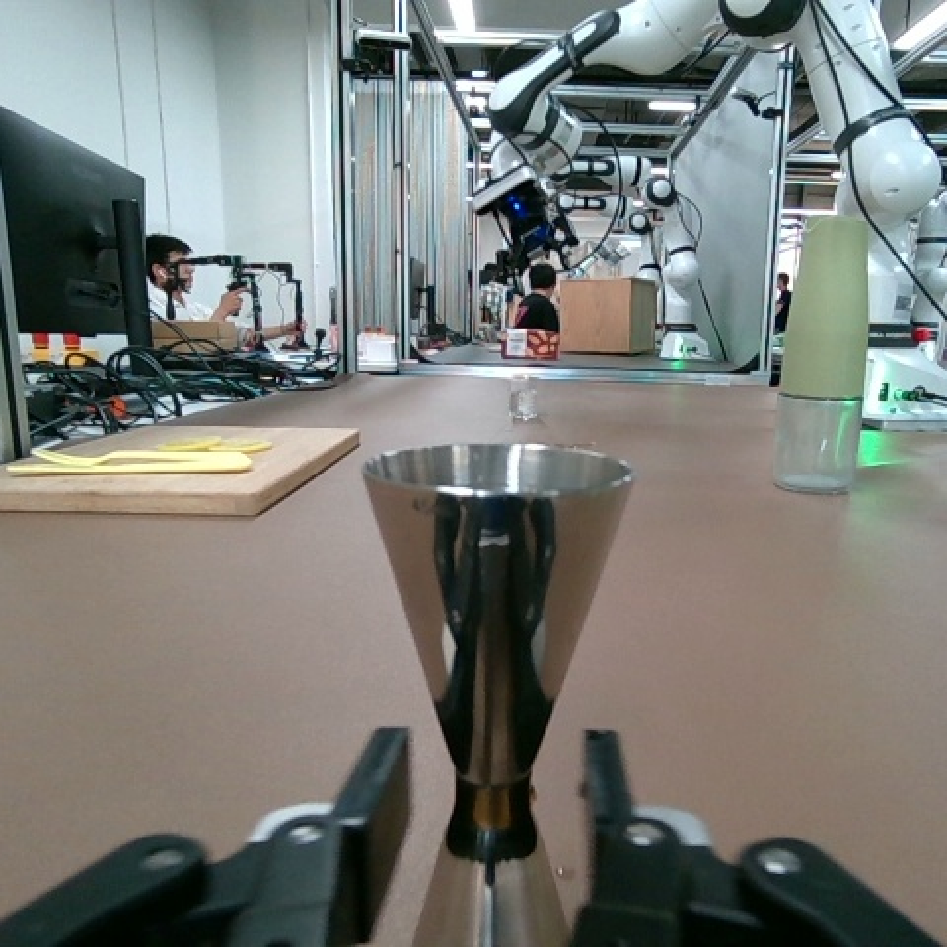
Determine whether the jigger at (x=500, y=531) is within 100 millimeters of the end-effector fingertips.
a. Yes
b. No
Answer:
a
